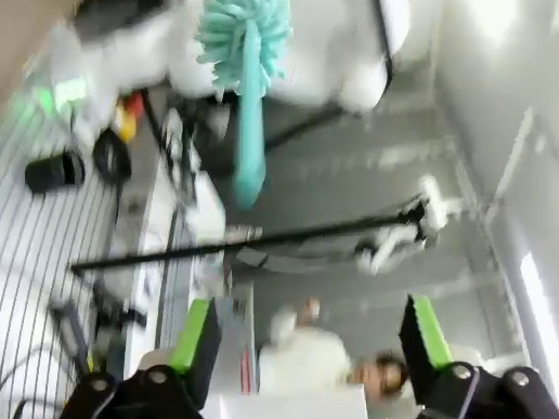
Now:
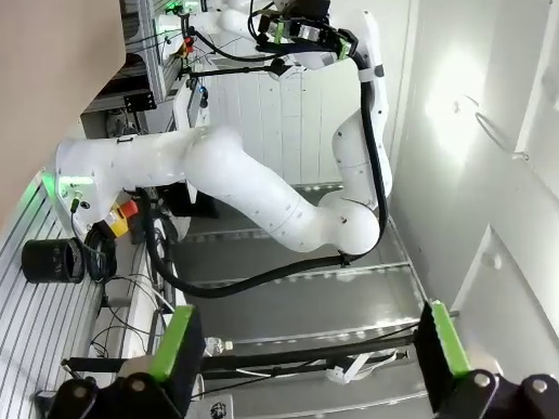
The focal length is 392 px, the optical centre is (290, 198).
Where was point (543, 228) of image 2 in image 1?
out of view
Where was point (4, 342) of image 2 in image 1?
[14, 258]
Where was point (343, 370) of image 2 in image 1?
[370, 259]
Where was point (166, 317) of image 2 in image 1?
[188, 212]
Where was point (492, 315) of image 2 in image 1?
[535, 200]
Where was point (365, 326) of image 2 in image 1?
hidden
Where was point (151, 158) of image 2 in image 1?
[137, 59]
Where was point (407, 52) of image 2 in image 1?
out of view
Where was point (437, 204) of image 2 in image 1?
[477, 83]
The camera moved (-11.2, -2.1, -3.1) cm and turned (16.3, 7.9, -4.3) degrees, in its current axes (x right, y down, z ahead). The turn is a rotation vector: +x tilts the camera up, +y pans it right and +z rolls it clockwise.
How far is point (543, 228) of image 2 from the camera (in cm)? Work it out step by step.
In image 1: out of view, so can't triangulate
Depth ≈ 180.3 cm
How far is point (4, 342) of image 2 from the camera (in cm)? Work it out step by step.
In image 1: (14, 258)
Lens distortion: too large to triangulate
Depth ≈ 48.0 cm
